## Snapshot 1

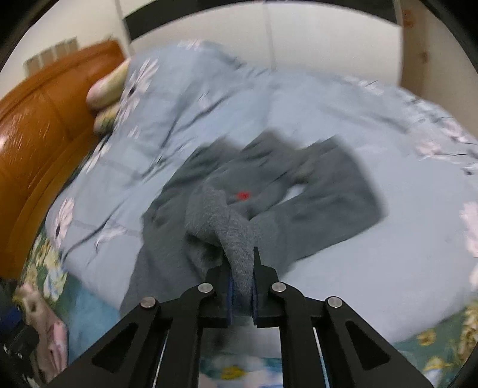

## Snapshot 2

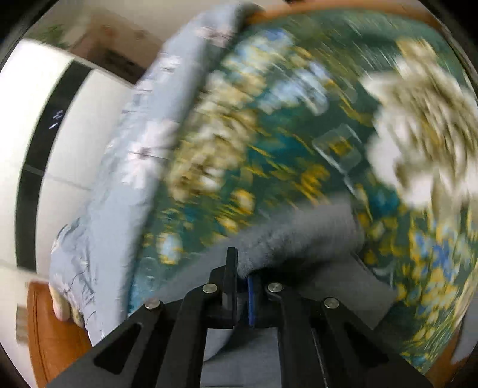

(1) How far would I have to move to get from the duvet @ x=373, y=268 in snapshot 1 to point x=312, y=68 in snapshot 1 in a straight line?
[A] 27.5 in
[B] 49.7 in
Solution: B
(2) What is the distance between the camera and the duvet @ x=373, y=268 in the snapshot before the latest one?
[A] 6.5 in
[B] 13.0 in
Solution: A
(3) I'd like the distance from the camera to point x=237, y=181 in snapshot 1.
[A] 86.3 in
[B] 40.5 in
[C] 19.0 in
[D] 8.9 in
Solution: D
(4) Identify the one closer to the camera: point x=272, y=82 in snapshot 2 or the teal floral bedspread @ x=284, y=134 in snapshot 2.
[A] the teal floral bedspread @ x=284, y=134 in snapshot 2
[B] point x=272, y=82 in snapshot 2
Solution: A
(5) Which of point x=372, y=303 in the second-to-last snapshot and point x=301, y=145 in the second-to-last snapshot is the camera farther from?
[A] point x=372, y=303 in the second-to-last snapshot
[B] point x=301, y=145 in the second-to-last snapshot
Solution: B
